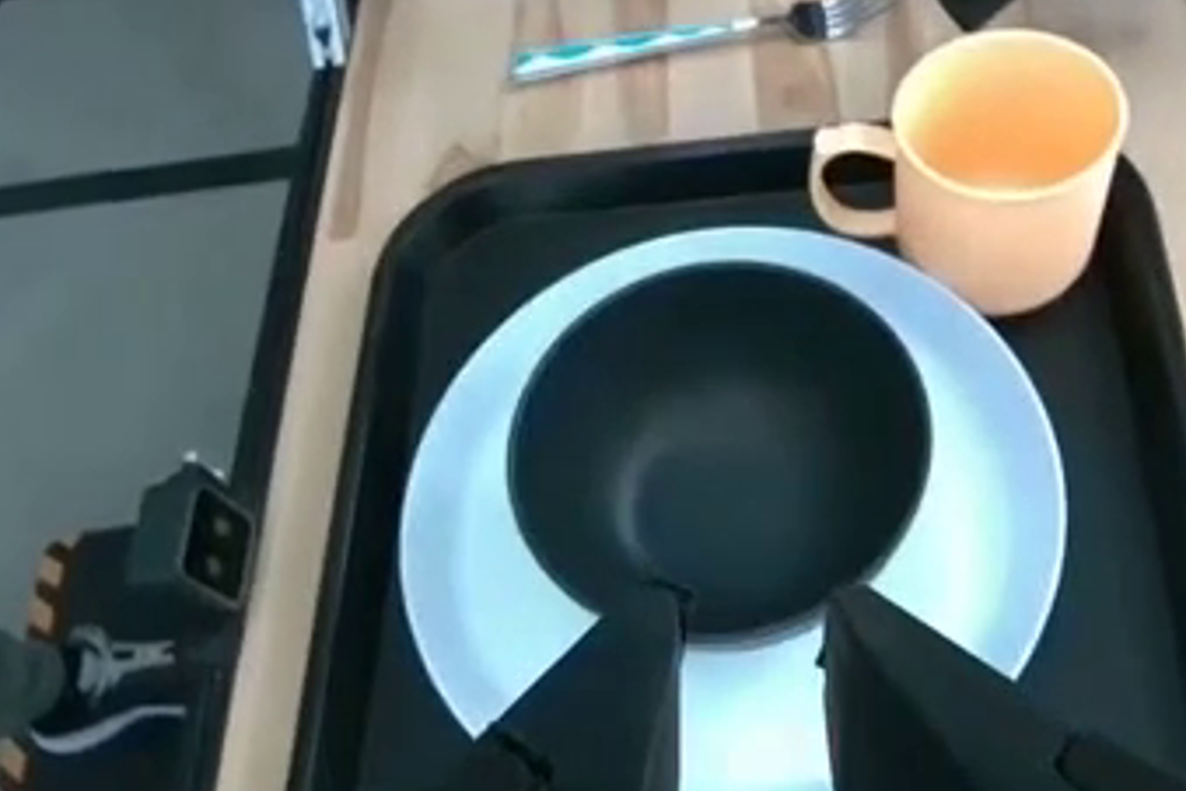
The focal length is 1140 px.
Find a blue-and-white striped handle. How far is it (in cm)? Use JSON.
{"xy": [568, 57], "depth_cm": 61.8}
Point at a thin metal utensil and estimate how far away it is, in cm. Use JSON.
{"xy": [823, 19], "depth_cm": 59.5}
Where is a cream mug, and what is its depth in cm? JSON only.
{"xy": [1009, 110], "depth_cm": 46.1}
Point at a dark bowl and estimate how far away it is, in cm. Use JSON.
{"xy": [722, 411], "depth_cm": 45.8}
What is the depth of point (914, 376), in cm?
39.4
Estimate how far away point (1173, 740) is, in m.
0.40
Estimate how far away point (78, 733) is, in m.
1.31
